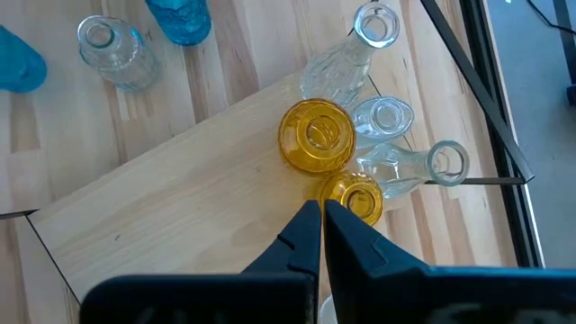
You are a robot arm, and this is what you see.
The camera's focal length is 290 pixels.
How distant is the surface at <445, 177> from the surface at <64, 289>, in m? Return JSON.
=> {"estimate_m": 0.43}
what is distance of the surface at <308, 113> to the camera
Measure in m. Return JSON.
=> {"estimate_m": 0.26}
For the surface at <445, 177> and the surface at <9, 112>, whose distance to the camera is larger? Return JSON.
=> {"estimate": "surface at <9, 112>"}
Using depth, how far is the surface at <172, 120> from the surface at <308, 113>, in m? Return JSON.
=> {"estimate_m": 0.20}
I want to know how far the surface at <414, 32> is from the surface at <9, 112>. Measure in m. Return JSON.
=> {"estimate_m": 0.53}
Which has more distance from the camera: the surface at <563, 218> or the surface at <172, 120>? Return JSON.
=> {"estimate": "surface at <563, 218>"}
